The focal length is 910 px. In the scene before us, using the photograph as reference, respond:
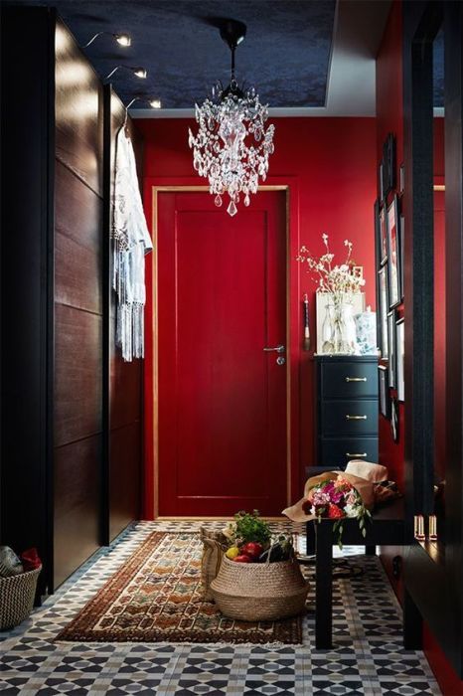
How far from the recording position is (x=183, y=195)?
6359 millimetres

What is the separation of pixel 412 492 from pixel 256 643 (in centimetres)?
91

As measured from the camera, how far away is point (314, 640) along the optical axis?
137 inches

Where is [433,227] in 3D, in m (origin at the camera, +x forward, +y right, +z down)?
(3.01, 0.67, -0.40)

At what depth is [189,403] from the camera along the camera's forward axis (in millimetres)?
6332

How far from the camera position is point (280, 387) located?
6285mm

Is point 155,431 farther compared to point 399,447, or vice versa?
point 155,431

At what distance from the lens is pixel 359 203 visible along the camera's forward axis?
6254 millimetres

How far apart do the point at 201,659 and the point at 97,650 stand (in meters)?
0.40

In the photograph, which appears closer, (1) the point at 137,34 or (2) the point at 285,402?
(1) the point at 137,34

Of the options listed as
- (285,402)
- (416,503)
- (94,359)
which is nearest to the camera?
(416,503)

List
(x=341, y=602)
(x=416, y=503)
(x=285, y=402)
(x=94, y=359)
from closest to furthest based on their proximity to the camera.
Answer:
1. (x=416, y=503)
2. (x=341, y=602)
3. (x=94, y=359)
4. (x=285, y=402)

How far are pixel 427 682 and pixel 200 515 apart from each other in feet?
11.1

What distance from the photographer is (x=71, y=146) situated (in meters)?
4.40

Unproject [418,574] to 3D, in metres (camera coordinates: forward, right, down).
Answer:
(2.81, 0.58, 0.70)

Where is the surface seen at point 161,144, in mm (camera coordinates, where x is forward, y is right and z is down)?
(6332, -486, -1410)

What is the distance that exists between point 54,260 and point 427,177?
5.89 feet

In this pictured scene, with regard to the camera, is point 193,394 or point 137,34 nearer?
point 137,34

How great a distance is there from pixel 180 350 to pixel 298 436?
1.01m

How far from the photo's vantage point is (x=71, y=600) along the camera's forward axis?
13.4 ft

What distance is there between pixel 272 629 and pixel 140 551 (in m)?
1.70

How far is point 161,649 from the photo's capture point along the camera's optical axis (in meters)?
3.38

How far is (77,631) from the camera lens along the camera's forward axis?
3.59 m
